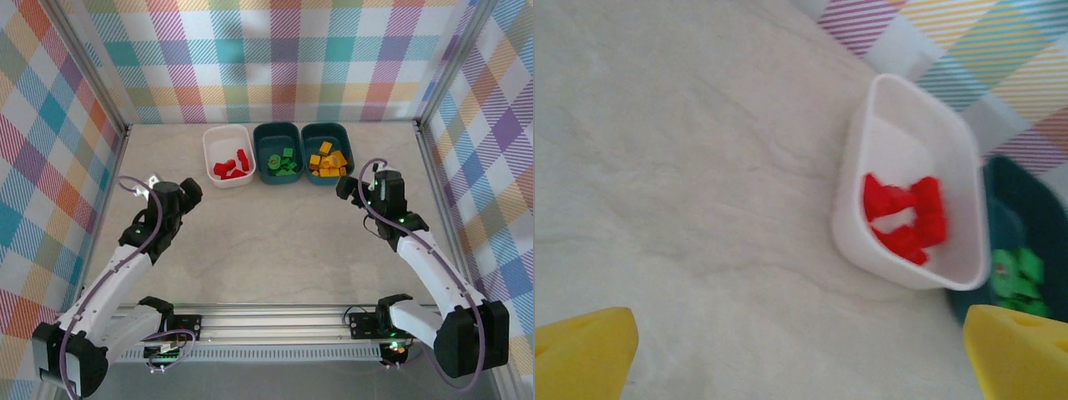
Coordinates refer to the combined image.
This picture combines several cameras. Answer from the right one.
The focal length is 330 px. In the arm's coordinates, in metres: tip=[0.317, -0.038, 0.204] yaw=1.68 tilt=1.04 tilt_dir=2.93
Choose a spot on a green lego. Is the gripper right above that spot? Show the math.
Green lego: at (1028, 268)
Spot straight below the gripper: (677, 359)
Gap right in the picture ≈ 0.392 m
Gap up in the picture ≈ 0.104 m
Picture right, in the arm's axes = (cos(yaw), sin(yaw)) = (cos(1.68), sin(1.68)) = (-0.109, 0.994)
Picture up, in the arm's axes = (-sin(yaw), cos(yaw)) = (-0.994, -0.109)
Move = gap right × picture right + gap up × picture up = 0.392 × (-0.109, 0.994) + 0.104 × (-0.994, -0.109) = (-0.146, 0.378) m
New position = tip + move = (0.317, -0.038) + (-0.146, 0.378) = (0.171, 0.340) m
Length of the move = √((-0.146)² + 0.378²) = 0.405 m
Lined up (within 0.02 m)? 0.405 ≥ 0.02, so no
